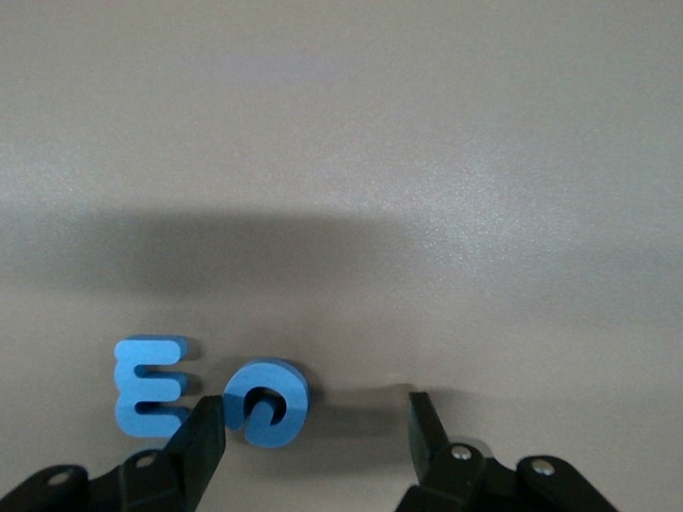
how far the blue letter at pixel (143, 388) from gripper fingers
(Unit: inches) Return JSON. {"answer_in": 2.6}
